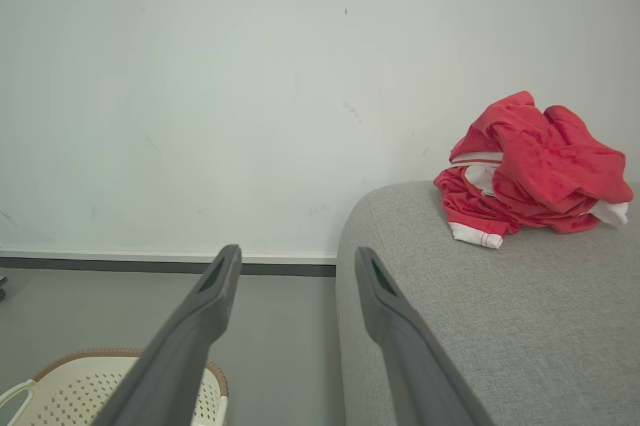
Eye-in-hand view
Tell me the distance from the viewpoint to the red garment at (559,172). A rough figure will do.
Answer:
About 270 millimetres.
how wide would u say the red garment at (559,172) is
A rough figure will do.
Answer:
The red garment at (559,172): about 170 millimetres.
